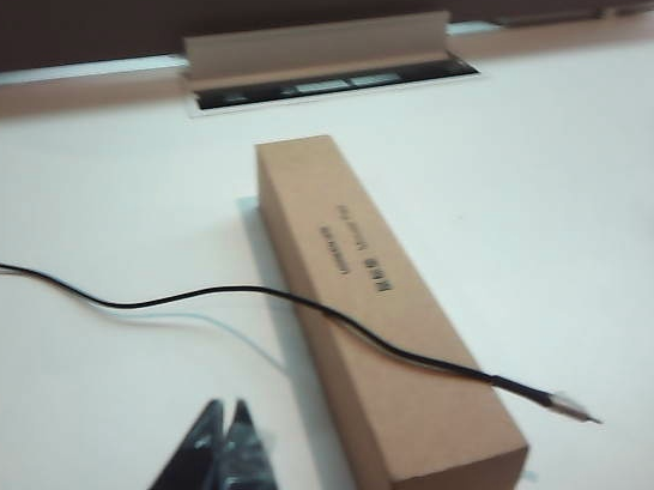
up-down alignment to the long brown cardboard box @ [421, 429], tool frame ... 128 mm down
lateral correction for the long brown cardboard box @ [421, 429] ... Right
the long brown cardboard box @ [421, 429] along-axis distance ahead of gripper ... 102 mm
